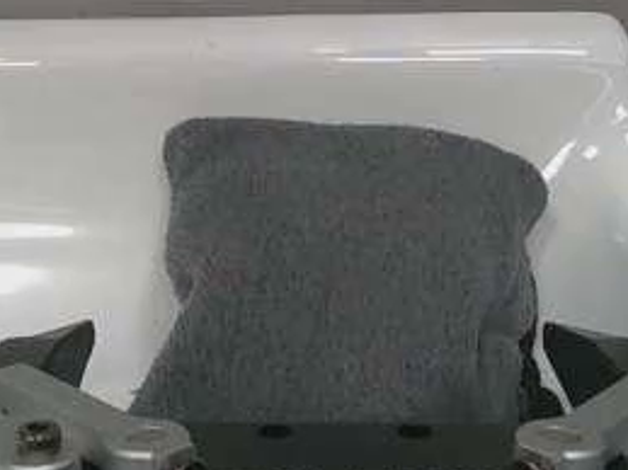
Input: Which one's further back, pixel [27, 3] or the dark grey towel at pixel [347, 253]?
Output: Pixel [27, 3]
Input: Tell me the distance between pixel [134, 352] and the dark grey towel at pixel [347, 253]. (Unit: meters) Round it.
Output: 0.07 m
Input: Tell me the distance from the viewpoint to pixel [255, 78]. (Unit: meters) Round it.
Output: 0.27 m
Input: how far away is pixel [27, 224] from the camera in this shot
(Unit: meters) Round it.
Output: 0.27 m
Input: Give me the range from the camera to pixel [583, 289]. (Unit: meters) Round it.
Output: 0.25 m
Input: Please tell me the depth of pixel [217, 190] as seen from the camera. (Unit: meters) Round it.
Output: 0.24 m
Input: Pixel [432, 260] — depth in meters? Round it.
Output: 0.23 m
